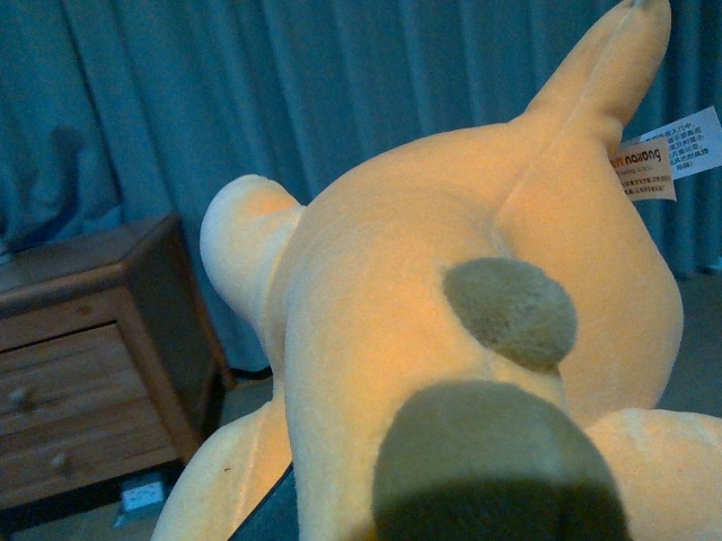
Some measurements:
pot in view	No.
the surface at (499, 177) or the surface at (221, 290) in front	The surface at (499, 177).
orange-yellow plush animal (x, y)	(450, 292)
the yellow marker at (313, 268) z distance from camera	Not in frame.
